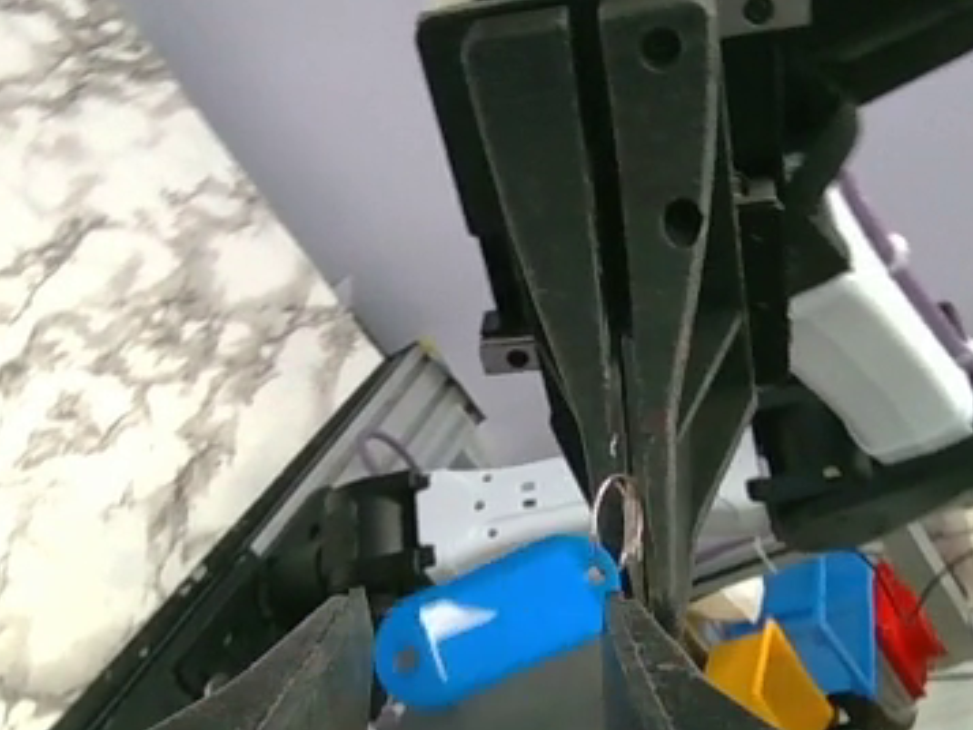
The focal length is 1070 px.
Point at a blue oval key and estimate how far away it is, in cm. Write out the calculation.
Location: (527, 606)
Endpoints: (473, 570), (520, 671)
Size in the image = √((520 − 473)² + (671 − 570)²) = 111 px
Real size ≈ 2.0 cm
Distance = focal length × real size / size in the image = 1070 × 2.0 / 111 = 19.3 cm
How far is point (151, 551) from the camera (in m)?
0.653
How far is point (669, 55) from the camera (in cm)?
20.6
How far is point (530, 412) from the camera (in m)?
0.953
